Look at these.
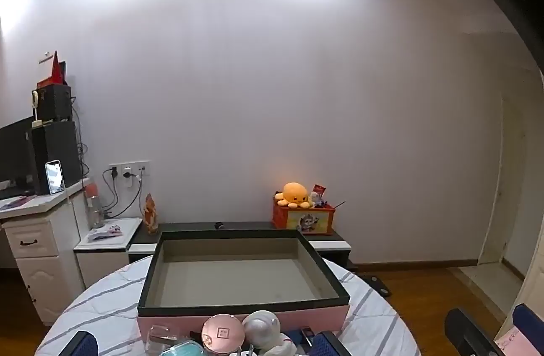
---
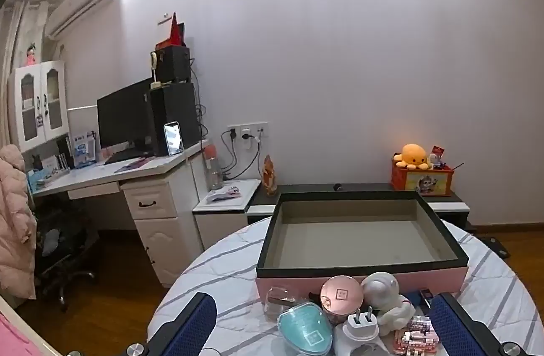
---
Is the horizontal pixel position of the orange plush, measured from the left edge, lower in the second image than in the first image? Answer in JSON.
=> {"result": "no"}
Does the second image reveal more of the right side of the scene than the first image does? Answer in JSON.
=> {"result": "no"}
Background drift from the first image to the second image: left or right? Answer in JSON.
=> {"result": "right"}
